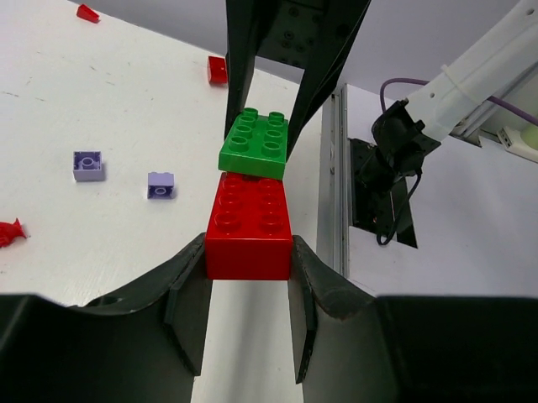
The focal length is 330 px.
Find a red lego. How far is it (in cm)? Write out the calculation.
Pixel: (249, 241)
Opposite edges: (209, 226), (289, 227)
Apparent span = √((289 - 209)² + (227 - 226)²) = 80 px
True span ≈ 3.1 cm
Depth = focal length × true span / apparent span = 330 × 3.1 / 80 = 12.8 cm
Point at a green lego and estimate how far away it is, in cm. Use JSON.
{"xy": [253, 150], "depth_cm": 16.1}
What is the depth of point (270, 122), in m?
0.190
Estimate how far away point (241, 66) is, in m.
0.189
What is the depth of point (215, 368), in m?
0.343
